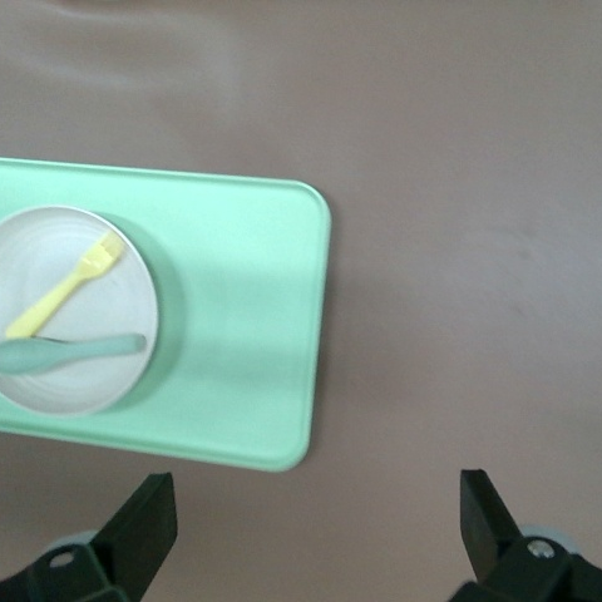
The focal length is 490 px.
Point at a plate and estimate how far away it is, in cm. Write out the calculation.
Location: (34, 247)
Edge pixels: (57, 207), (57, 415)
Span in pixels = 415 - 207 = 208 px
Physical span ≈ 19.5 cm
Distance from the camera = focal length · physical span / span in pixels = 490 · 19.5 / 208 = 45.9 cm
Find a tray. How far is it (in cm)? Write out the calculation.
Location: (235, 247)
Edge pixels: (119, 446), (141, 169)
Span in pixels = √((141 - 119)² + (446 - 169)²) = 278 px
Physical span ≈ 26.7 cm
Distance from the camera = focal length · physical span / span in pixels = 490 · 26.7 / 278 = 47.1 cm
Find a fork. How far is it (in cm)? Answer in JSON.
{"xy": [103, 253], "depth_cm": 45.2}
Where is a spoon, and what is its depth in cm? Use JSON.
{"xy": [16, 356], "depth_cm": 45.5}
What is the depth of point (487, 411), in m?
0.435
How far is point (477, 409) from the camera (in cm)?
43.6
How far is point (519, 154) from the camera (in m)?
0.421
